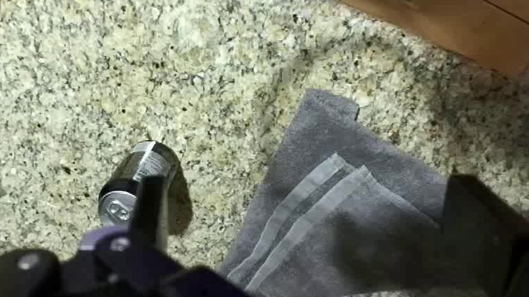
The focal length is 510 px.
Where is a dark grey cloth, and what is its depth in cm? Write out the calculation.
Location: (345, 208)
Edges: (265, 178), (465, 278)
Size in the image = √((465 − 265)² + (278 − 178)²) = 224 px
Real size ≈ 27.3 cm
Distance = focal length × real size / size in the image = 510 × 27.3 / 224 = 62.2 cm
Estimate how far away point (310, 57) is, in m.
0.55
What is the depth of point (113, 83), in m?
0.60
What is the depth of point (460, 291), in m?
0.64
